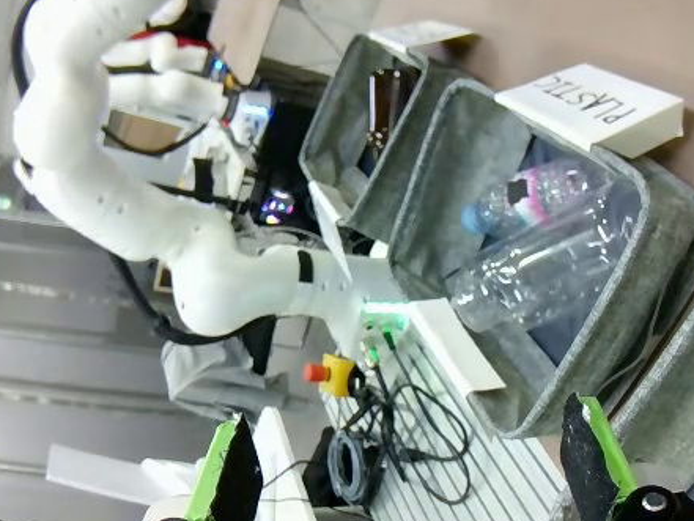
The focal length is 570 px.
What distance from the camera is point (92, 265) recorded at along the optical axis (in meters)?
4.41

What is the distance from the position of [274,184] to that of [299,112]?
1.099 ft

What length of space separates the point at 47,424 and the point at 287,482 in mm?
2683

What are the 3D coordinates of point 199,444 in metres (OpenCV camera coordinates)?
(-0.968, 1.174, 3.508)

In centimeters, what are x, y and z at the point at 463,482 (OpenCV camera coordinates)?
(16.5, 31.8, 77.2)

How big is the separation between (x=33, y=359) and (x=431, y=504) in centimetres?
340.7

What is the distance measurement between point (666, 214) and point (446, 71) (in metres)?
0.34

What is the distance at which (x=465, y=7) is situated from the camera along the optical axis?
711 mm

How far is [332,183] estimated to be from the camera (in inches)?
33.67

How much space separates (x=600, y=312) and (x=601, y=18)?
1.057 feet

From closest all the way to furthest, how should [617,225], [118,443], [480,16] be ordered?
[617,225] < [480,16] < [118,443]

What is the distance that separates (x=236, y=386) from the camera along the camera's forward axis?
2.59 metres

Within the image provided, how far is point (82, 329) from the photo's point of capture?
150.41 inches

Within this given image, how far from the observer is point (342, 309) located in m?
0.95

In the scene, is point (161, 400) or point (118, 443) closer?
point (118, 443)

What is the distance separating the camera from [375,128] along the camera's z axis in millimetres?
774

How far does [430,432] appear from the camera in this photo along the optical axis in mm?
856

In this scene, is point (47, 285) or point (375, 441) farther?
point (47, 285)

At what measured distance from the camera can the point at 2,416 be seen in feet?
9.62

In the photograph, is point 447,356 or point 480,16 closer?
point 447,356

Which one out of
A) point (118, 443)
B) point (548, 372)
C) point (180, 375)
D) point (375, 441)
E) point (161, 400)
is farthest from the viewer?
point (161, 400)

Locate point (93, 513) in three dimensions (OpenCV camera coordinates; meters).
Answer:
(-1.429, 1.376, 2.767)

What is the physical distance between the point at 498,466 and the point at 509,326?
0.933ft
